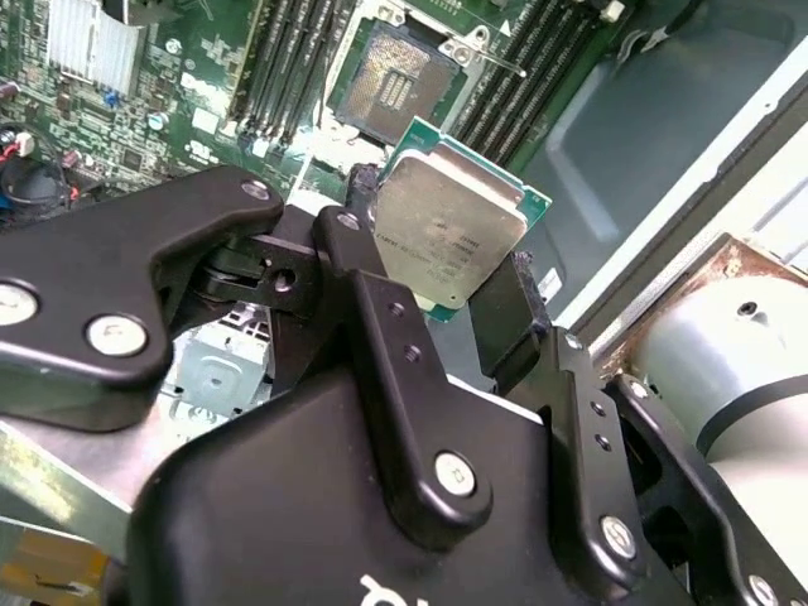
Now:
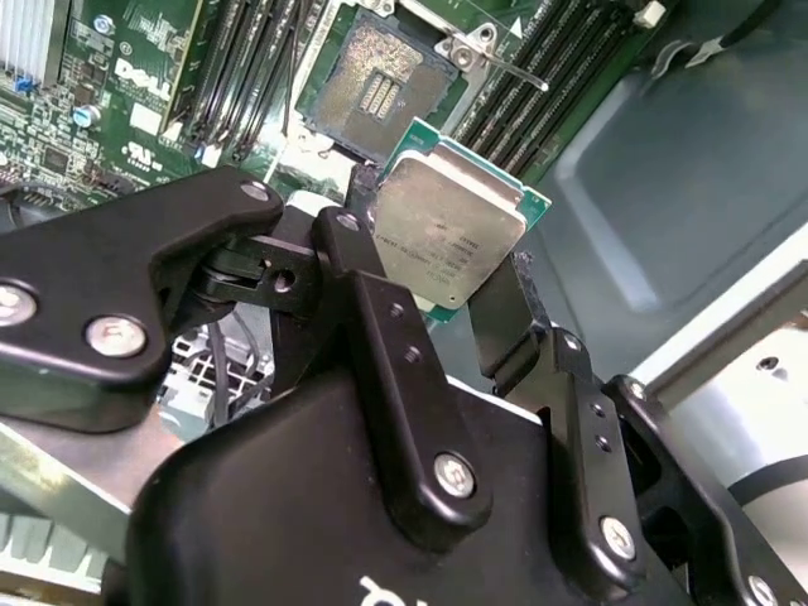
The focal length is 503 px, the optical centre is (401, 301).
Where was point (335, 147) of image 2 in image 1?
[360, 135]
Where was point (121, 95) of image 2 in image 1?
[186, 102]
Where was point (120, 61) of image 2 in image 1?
[185, 74]
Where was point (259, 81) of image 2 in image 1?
[297, 84]
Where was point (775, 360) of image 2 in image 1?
[754, 305]
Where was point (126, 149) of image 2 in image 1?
[189, 147]
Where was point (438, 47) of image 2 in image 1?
[442, 48]
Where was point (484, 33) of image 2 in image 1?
[479, 34]
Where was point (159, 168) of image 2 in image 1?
[216, 161]
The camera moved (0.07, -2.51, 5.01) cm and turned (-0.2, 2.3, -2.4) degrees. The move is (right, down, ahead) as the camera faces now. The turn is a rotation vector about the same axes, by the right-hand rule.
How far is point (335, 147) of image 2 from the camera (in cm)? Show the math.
In image 1: (360, 135)
Lens distortion: small
With the camera's turn undone = (360, 135) rotated by (0.2, -2.3, 2.4) degrees = (347, 130)
Disparity in y = 130 − 147 = -17 px
Pixels from centre = 130 − 301 = -171 px
Depth = (focal length × move down − pixels from centre × move ahead) / disparity = (503 × (-2.51) − (-171) × 5.01) / (-17) = (-1262.53 − (-856.71)) / (-17) = -405.82 / (-17) = 23.9 cm
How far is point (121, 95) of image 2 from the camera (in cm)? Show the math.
In image 1: (186, 102)
Lens distortion: small
With the camera's turn undone = (186, 102) rotated by (0.2, -2.3, 2.4) degrees = (170, 87)
Disparity in x = 170 − 121 = 49 px
Pixels from centre = 170 − 401 = -231 px
Depth = (focal length × move right − pixels from centre × move ahead) / disparity = (503 × 0.07 − (-231) × 5.01) / 49 = (35.21 − (-1157.31)) / 49 = 1192.52 / 49 = 24.3 cm
